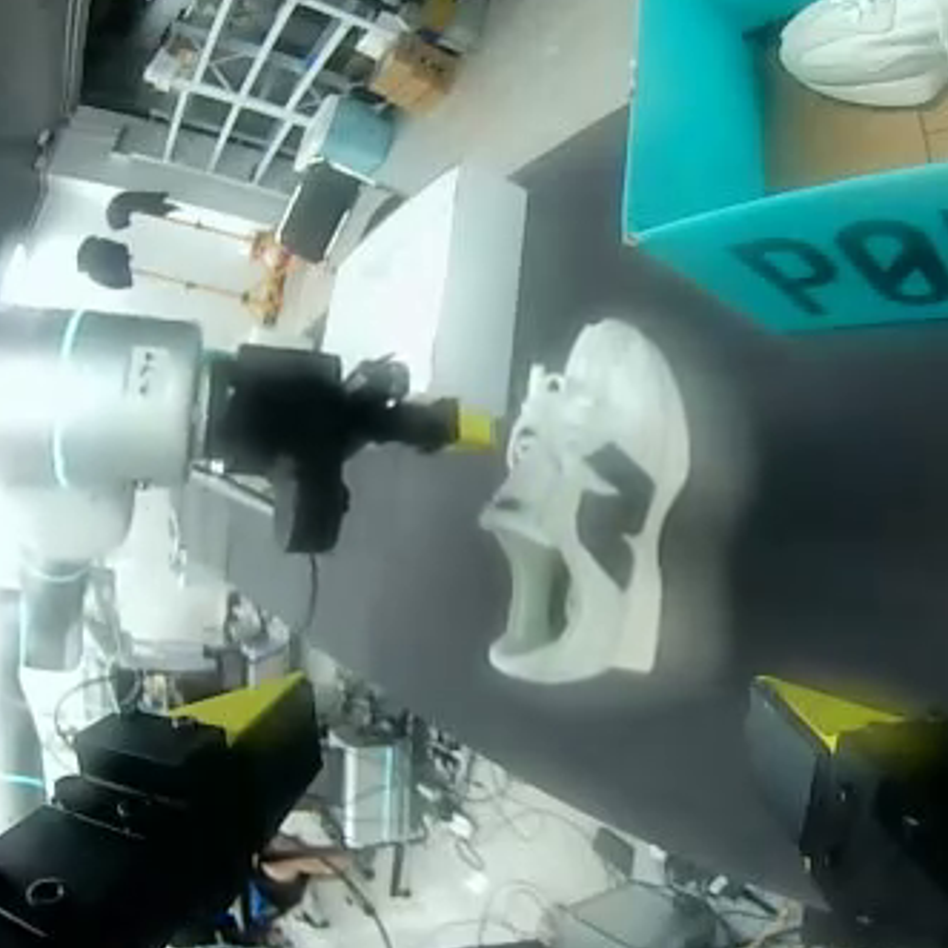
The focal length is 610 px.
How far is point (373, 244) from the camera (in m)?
0.790
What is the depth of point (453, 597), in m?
0.682
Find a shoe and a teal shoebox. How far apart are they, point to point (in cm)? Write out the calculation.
Shoe: at (600, 448), depth ≈ 43.9 cm
Teal shoebox: at (791, 262), depth ≈ 29.2 cm
Gap across the image ≈ 13.4 cm
Depth gap = 43.9 − 29.2 = 14.7 cm
Total distance = √(gap across the image² + depth gap²) = √(13.4² + 14.7²) = 19.9 cm
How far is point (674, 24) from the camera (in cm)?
35.1
